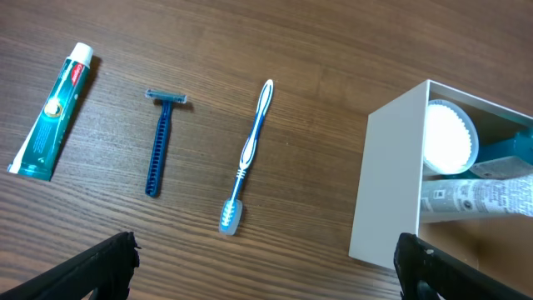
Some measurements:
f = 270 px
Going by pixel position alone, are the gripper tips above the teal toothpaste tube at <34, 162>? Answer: No.
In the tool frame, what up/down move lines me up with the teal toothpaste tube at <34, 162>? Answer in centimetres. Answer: Down: 5.1 cm.
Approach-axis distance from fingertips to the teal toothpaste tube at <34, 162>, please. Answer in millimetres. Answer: Around 156 mm.
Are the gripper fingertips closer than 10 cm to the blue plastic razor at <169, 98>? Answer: No.
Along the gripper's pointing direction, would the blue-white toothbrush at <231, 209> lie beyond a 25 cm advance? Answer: No.
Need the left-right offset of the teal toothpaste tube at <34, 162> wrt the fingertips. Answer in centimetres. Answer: Left: 22.4 cm.
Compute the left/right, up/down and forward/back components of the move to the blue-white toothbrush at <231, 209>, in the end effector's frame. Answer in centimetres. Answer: Left: 3.5 cm / down: 10.2 cm / forward: 15.0 cm.
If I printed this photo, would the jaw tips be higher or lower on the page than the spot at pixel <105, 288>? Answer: Higher.
